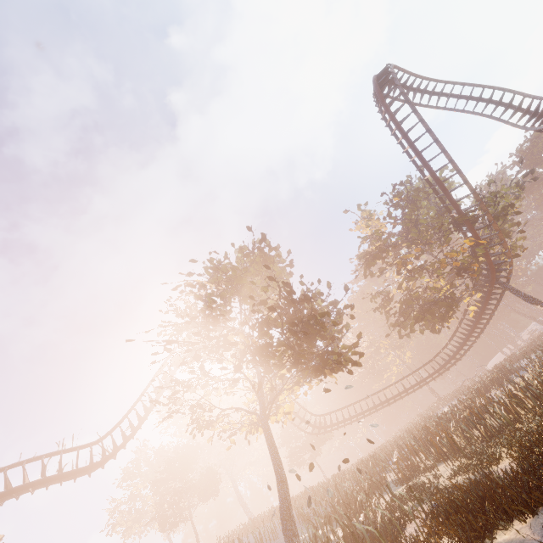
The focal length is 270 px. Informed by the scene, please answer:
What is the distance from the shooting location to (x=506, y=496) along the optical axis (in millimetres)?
6637

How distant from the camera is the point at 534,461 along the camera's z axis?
6.86m

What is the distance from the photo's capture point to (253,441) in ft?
182

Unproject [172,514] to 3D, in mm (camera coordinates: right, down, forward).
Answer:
(-12981, 31923, 35656)

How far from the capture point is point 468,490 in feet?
25.4

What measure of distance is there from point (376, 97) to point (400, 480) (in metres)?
27.8

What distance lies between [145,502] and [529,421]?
50970 mm

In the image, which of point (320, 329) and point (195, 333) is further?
point (320, 329)

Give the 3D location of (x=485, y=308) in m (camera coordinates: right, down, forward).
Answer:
(20.82, 3.59, 26.39)

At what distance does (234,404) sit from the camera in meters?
51.5

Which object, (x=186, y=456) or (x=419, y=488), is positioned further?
(x=186, y=456)

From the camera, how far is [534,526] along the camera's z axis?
4891 millimetres

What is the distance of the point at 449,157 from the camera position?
19.1m

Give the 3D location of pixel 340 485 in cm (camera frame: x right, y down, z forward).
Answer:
(507, 1571, 1991)

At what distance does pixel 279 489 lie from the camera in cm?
1119

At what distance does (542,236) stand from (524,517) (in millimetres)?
96084

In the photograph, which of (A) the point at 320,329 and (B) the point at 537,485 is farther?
(A) the point at 320,329

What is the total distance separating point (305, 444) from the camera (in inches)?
1572

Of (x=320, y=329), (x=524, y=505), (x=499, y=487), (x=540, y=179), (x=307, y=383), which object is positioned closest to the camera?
(x=524, y=505)

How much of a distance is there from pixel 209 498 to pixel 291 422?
18.0 metres

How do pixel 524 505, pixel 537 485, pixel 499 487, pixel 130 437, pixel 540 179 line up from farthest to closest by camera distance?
pixel 540 179, pixel 130 437, pixel 499 487, pixel 537 485, pixel 524 505

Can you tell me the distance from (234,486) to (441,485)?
45502mm

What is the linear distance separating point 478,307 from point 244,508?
45.0 meters
